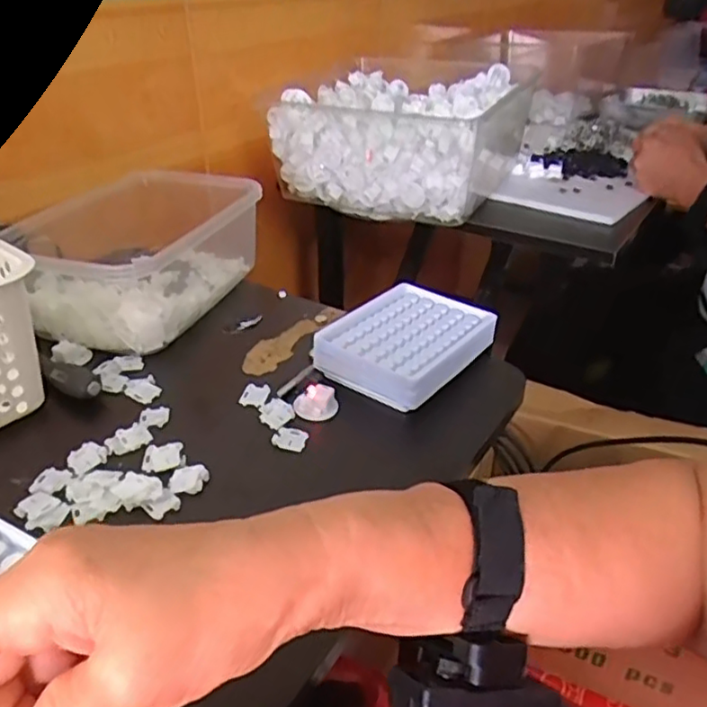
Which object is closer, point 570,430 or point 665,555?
point 665,555

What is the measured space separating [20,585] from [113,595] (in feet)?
0.094

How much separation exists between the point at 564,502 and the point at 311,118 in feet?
2.057

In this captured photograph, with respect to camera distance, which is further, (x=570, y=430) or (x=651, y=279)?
(x=651, y=279)

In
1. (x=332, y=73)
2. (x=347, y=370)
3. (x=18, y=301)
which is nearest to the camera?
(x=18, y=301)

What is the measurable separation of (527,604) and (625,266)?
77.1cm

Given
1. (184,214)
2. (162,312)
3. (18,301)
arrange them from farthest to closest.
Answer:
(184,214)
(162,312)
(18,301)

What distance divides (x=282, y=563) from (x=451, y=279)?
0.853 meters

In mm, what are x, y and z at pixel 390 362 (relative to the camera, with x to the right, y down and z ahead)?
(29, 7, 485)

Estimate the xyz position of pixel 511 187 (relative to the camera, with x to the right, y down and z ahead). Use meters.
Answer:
(0.224, -0.236, 0.900)

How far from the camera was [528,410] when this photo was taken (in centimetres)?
76.4

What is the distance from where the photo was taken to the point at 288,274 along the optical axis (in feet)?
3.342

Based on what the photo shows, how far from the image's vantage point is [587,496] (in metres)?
0.289

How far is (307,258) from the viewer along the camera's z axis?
98.7 cm

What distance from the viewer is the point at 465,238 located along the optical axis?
0.897 m

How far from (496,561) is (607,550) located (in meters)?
0.056

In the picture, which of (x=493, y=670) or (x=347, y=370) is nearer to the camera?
(x=493, y=670)

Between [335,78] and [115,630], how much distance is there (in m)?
0.880

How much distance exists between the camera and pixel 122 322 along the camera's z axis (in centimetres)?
53.1

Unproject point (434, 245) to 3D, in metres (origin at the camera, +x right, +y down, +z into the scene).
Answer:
(0.123, -0.166, 0.969)

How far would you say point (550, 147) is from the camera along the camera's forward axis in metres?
1.046

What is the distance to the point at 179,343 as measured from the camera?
56.4 centimetres

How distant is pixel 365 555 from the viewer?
0.775 feet
